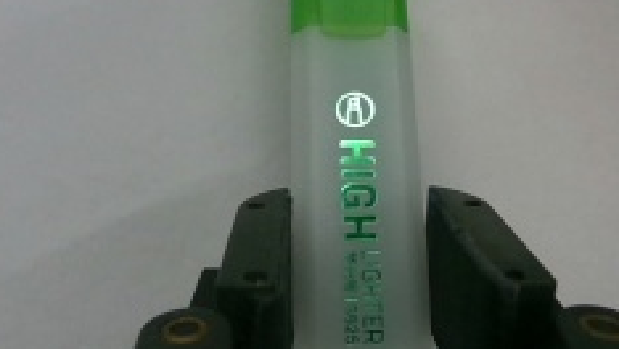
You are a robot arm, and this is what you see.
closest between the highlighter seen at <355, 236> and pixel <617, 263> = highlighter seen at <355, 236>
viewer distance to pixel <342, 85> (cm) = 9.2
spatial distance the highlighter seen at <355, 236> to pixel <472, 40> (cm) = 8.3
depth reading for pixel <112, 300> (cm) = 11.7
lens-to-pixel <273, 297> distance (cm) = 6.9
